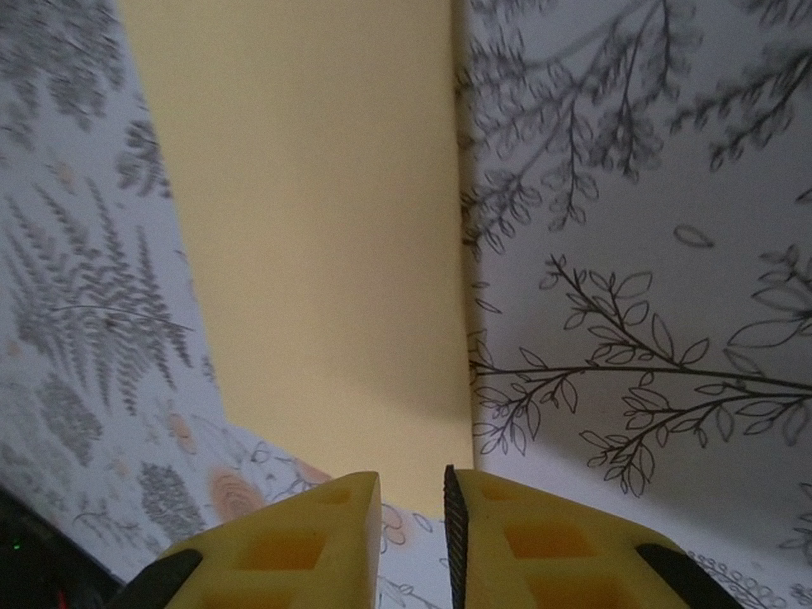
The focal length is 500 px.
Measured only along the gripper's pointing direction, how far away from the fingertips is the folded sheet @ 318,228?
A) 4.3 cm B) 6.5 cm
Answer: A)
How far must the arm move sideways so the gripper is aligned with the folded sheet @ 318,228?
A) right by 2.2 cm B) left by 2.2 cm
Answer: B)
